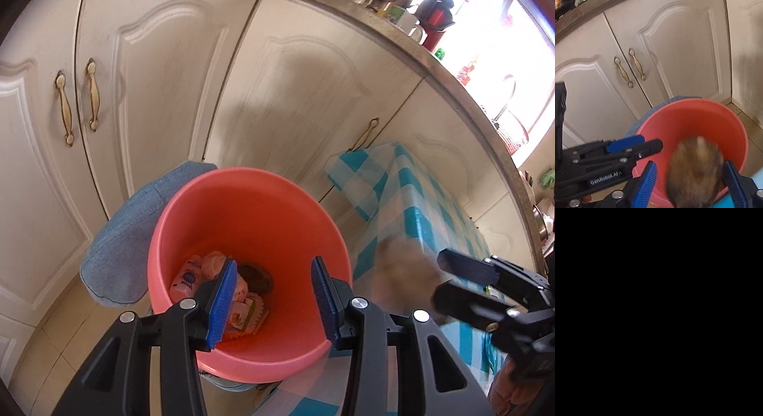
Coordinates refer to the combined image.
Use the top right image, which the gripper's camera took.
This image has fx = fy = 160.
point x=611, y=88-point x=696, y=114 closer to camera: point x=696, y=114
point x=638, y=28 depth beyond point x=625, y=197: 371 millimetres
point x=660, y=159 z-depth: 380 millimetres
point x=630, y=38 distance from lens: 453 millimetres
